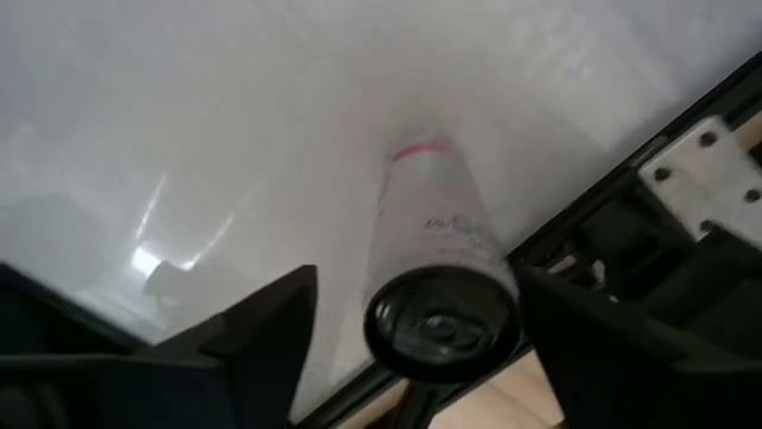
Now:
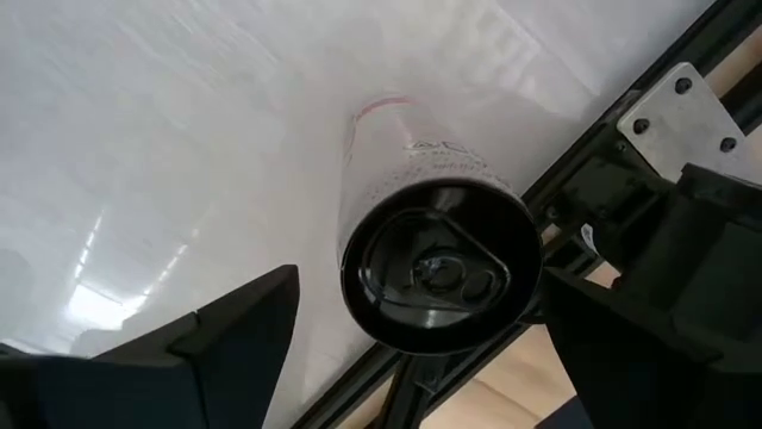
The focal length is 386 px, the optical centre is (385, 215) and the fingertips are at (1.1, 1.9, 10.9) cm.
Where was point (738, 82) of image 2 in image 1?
out of view
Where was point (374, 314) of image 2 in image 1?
[387, 347]
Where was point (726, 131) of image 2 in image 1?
[751, 184]
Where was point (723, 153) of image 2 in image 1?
[747, 203]
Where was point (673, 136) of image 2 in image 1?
[695, 185]
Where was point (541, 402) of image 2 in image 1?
[549, 410]
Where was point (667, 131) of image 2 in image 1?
[689, 181]
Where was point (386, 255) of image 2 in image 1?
[399, 310]
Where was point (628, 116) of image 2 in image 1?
[649, 164]
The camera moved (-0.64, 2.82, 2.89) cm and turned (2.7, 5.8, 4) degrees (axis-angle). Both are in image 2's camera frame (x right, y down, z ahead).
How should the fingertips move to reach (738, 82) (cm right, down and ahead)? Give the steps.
Match in image 1: out of view, so can't triangulate
Estimated depth ≈ 22.0 cm
Right of the camera ≈ 20.4 cm
Down from the camera ≈ -7.7 cm
From the fingertips = (right, down, depth) - fingertips = (20.4, -7.7, 22.0) - (1.1, 1.9, 10.9) = (19.3, -9.6, 11.1) cm
Between the fingers? no
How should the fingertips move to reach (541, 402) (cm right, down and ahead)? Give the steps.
Match in image 1: (549, 410)
Lens distortion: small
With the camera's turn undone = (549, 410) rotated by (-2.7, -5.8, -4) degrees = (521, 415)
Parallax in x = 521 - 541 = -20 px
Pixels from centre = 521 - 385 = 136 px
Depth = (focal length × move right - pixels from centre × move ahead) / parallax = (386 × (-0.64) - 136 × 2.89) / (-20) = (-247.04 - 393.04) / (-20) = -640.08 / (-20) = 32.0 cm
Right of the camera = (x - centre x) × depth / focal length = (541 - 385) × 32.0 / 386 = 12.9 cm
Down from the camera = (y - centre y) × depth / focal length = (402 - 215) × 32.0 / 386 = 15.5 cm
From the fingertips = (right, down, depth) - fingertips = (12.9, 15.5, 32.0) - (1.1, 1.9, 10.9) = (11.8, 13.6, 21.1) cm
Between the fingers? no
